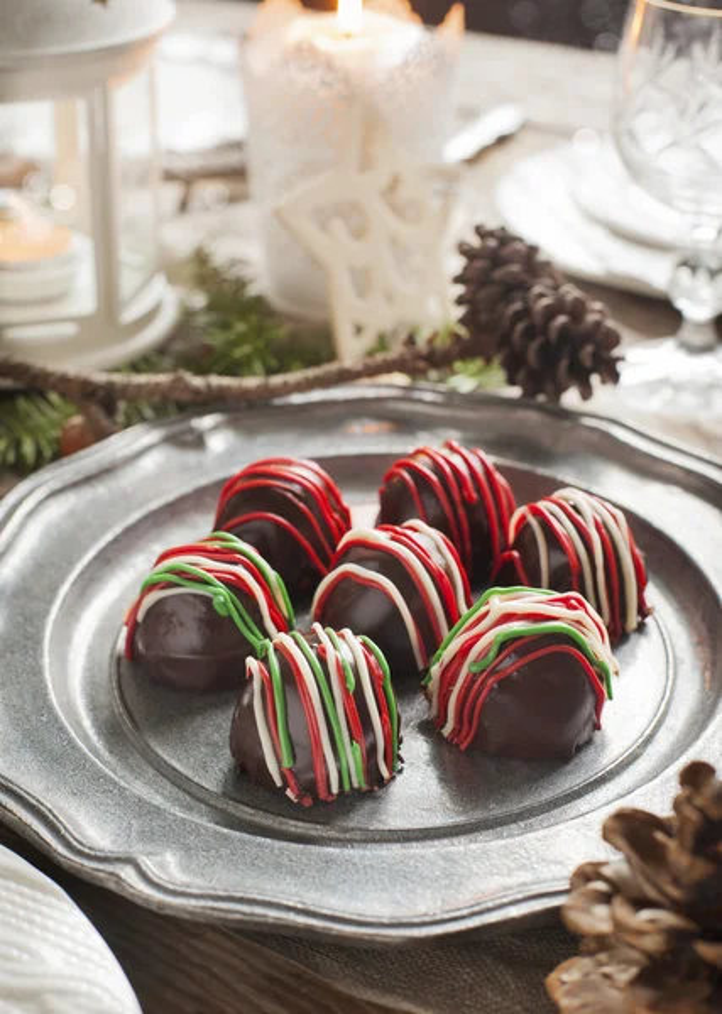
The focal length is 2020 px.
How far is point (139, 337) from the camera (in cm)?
58.6
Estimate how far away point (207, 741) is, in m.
0.427
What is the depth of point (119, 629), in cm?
46.0
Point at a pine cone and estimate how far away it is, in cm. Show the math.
Pixel: (535, 318)
Edge pixels: (464, 244), (604, 382)
Span in the image = √((604 - 464)² + (382 - 244)²) = 197 px
True span ≈ 5.1 cm
Depth = focal length × true span / span in the image = 2020 × 5.1 / 197 = 52.3 cm
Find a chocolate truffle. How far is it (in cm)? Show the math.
Pixel: (523, 675)
Edge pixels: (435, 720), (606, 631)
Span in the image = √((606 - 435)² + (720 - 631)²) = 193 px
True span ≈ 4.0 cm
Depth = focal length × true span / span in the image = 2020 × 4.0 / 193 = 41.9 cm
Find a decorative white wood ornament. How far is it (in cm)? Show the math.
Pixel: (376, 239)
Edge pixels: (359, 103), (389, 340)
Span in the image = √((389 - 359)² + (340 - 103)²) = 239 px
True span ≈ 7.0 cm
Depth = focal length × true span / span in the image = 2020 × 7.0 / 239 = 59.2 cm
